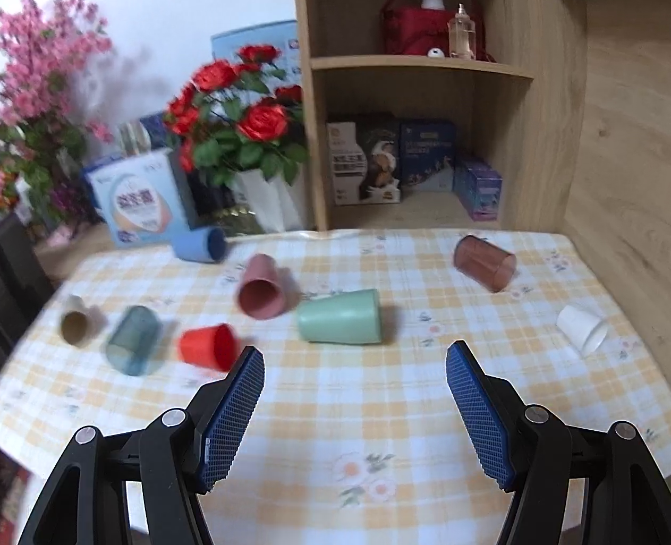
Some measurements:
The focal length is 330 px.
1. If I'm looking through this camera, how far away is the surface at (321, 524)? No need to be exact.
24 cm
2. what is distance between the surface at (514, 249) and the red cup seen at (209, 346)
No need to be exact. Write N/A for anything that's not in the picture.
56 cm
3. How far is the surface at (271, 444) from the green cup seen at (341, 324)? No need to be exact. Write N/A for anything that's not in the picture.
17 cm
